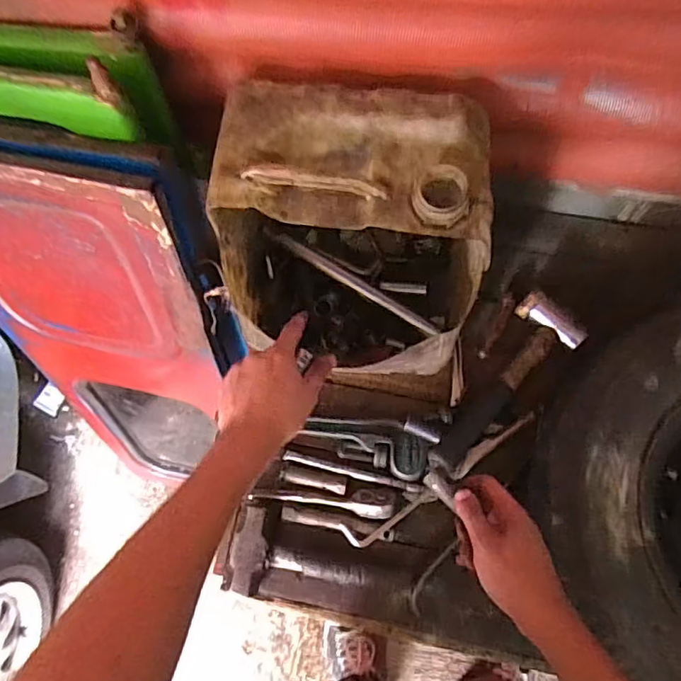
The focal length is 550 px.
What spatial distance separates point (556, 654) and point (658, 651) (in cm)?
21.7

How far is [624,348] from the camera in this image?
0.637 metres

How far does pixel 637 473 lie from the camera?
2.000 feet

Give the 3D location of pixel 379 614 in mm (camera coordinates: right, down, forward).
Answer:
(48, 344, 695)

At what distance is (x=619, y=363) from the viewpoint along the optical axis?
62.5 cm

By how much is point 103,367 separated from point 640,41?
1.234m

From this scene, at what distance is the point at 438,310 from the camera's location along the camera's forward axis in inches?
30.74

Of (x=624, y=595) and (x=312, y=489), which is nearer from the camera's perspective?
(x=624, y=595)

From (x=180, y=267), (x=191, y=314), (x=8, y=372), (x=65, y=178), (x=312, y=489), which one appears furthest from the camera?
(x=8, y=372)

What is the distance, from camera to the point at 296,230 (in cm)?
78.7

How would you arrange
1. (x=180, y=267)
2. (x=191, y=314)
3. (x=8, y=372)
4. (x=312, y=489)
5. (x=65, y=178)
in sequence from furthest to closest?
(x=8, y=372)
(x=312, y=489)
(x=191, y=314)
(x=180, y=267)
(x=65, y=178)

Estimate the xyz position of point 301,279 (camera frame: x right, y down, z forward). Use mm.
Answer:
(-53, -84, 766)

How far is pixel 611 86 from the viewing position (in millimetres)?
567

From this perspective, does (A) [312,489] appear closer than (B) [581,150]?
No

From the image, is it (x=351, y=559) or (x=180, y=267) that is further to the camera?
(x=351, y=559)

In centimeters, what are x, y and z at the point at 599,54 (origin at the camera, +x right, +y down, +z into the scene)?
(25.6, -28.2, 54.7)

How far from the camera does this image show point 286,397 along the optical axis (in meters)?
0.507

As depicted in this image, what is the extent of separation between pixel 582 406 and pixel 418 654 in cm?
90.5

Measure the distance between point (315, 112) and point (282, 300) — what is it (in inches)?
10.54

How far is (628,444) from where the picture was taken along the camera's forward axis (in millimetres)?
614

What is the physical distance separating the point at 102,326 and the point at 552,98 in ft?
2.057

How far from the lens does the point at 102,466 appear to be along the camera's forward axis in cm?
153.9

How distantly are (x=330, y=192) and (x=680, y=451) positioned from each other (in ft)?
1.647
